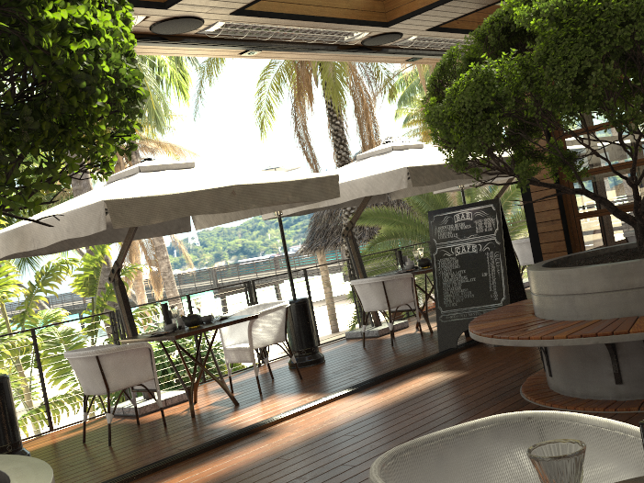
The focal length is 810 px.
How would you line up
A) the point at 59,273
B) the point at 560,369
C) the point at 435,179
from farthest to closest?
the point at 59,273 > the point at 435,179 > the point at 560,369

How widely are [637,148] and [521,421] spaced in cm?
284

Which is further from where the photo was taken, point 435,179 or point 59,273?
point 59,273

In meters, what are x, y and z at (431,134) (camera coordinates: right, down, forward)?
(0.70, -0.69, 5.20)

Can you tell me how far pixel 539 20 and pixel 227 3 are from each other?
2.12m

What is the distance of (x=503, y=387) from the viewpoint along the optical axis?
5.92 meters

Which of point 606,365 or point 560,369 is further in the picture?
point 560,369

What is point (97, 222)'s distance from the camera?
5893 millimetres

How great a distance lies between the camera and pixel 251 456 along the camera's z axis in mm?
5353

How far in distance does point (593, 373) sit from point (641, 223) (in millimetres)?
1002

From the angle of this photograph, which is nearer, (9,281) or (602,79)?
(602,79)

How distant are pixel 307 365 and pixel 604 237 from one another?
348 centimetres

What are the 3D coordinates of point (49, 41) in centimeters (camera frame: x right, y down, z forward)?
(-51, -37, 154)

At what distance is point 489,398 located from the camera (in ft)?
18.6

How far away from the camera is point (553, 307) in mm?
5230

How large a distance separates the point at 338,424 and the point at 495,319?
135 centimetres

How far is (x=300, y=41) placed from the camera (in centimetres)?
668

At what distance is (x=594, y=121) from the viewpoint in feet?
28.2

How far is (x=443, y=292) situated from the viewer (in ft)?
26.5

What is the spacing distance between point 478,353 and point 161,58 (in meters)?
23.5

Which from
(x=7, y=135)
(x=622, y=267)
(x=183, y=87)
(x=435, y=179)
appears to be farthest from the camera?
(x=183, y=87)

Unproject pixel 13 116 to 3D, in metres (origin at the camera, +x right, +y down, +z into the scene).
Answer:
(-0.58, -0.24, 1.55)

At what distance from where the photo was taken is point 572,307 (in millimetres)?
5065
